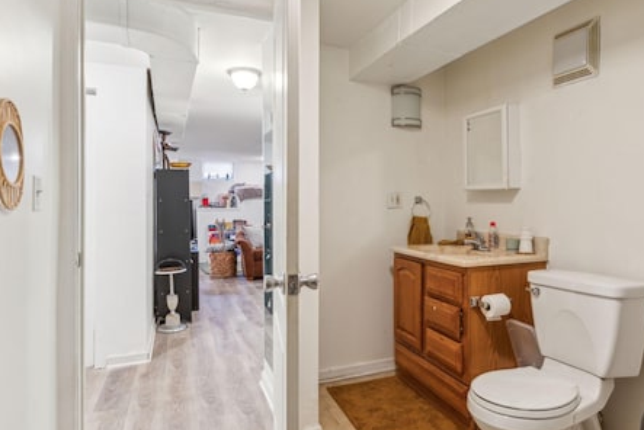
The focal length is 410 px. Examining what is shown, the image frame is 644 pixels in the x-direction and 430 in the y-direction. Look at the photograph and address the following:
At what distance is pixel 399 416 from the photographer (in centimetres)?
235

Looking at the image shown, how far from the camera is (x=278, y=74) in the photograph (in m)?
1.62

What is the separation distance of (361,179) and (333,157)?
25 centimetres

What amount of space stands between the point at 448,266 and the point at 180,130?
16.7 ft

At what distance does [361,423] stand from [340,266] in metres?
0.98

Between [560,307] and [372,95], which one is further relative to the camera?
[372,95]

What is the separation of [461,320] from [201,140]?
6.64 meters

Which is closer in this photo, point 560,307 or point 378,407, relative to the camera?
point 560,307

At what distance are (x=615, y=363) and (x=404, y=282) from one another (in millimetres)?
1295

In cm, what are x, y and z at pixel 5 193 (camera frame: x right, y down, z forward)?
(-86, -6, 122)

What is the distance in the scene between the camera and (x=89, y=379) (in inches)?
123

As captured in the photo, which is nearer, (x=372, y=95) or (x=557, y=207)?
(x=557, y=207)

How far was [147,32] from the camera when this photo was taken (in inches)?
99.2

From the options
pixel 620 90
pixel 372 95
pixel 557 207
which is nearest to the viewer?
pixel 620 90

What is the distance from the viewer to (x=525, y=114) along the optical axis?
2.33 meters

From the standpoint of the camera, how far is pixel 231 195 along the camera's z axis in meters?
9.99

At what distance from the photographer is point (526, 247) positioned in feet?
7.38

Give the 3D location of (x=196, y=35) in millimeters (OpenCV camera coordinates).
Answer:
(-854, -1254, 2928)

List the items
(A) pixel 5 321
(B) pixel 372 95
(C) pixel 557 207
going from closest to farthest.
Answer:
(A) pixel 5 321, (C) pixel 557 207, (B) pixel 372 95

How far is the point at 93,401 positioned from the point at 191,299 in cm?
190

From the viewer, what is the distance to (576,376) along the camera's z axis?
170 centimetres

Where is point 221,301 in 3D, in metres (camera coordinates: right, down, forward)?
(-1.30, 1.14, 5.72)

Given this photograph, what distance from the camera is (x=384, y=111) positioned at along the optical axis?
2.96 metres
